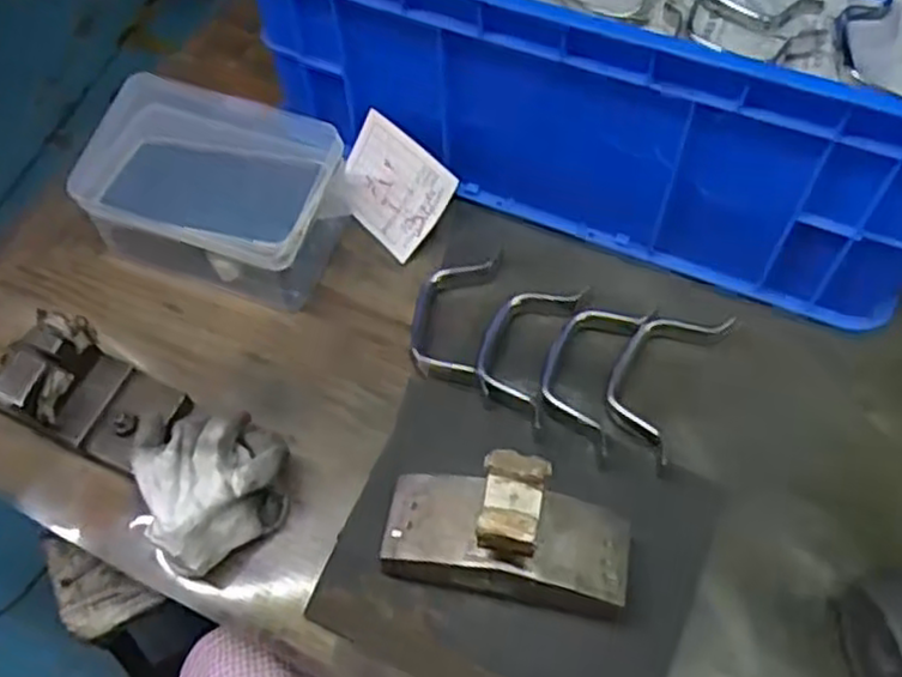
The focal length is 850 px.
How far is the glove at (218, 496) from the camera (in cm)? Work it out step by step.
Edges: (202, 414), (202, 577)
Real size ≈ 10.2 cm
Size in the image = 577 − 414 = 163 px
Depth = focal length × real size / size in the image = 850 × 10.2 / 163 = 53.2 cm
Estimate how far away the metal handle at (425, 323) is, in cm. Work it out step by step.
Edges: (498, 253), (423, 375)
Real size ≈ 10.3 cm
Size in the image = √((498 − 423)² + (375 − 253)²) = 143 px
Depth = focal length × real size / size in the image = 850 × 10.3 / 143 = 61.2 cm
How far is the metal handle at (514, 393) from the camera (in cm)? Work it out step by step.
Edges: (582, 293), (537, 423)
Real size ≈ 9.6 cm
Size in the image = √((582 − 537)² + (423 − 293)²) = 138 px
Depth = focal length × real size / size in the image = 850 × 9.6 / 138 = 59.1 cm
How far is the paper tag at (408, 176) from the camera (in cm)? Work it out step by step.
Edges: (350, 150), (437, 223)
Real size ≈ 8.8 cm
Size in the image = √((437 − 350)² + (223 − 150)²) = 114 px
Depth = focal length × real size / size in the image = 850 × 8.8 / 114 = 65.6 cm
